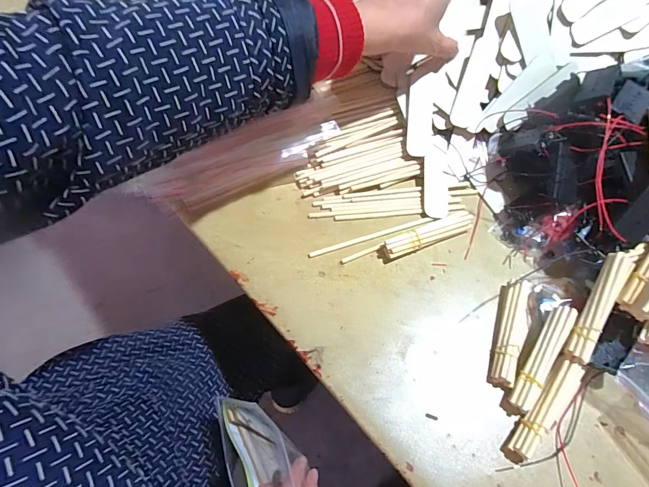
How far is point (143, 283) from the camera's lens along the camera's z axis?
3.955 feet

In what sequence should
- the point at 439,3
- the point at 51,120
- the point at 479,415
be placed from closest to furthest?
1. the point at 51,120
2. the point at 479,415
3. the point at 439,3

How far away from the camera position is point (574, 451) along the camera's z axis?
0.297m

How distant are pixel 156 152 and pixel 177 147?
0.051ft

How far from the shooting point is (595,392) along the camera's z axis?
0.319 metres

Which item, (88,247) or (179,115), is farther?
(88,247)

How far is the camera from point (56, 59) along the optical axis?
22.5 cm

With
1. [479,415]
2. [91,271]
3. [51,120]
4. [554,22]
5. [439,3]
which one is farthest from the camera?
[91,271]

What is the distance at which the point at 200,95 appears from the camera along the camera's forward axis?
27.3cm

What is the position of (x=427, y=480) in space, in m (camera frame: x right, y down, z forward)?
(0.084, 0.191, 0.294)

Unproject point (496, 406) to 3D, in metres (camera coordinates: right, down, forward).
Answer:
(0.154, 0.145, 0.318)

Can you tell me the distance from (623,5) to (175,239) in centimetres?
121.7

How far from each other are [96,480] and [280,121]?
0.321m

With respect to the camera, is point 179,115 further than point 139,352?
No

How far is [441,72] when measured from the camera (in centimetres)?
43.3

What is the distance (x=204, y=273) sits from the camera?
48.58 inches

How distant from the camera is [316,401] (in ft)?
3.496

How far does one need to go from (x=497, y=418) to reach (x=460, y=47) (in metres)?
0.410

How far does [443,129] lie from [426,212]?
0.108 m

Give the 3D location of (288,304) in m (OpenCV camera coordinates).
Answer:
(-0.034, 0.060, 0.369)

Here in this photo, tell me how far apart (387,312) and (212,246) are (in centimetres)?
19.3

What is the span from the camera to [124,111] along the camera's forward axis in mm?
246

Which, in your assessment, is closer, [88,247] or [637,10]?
[637,10]
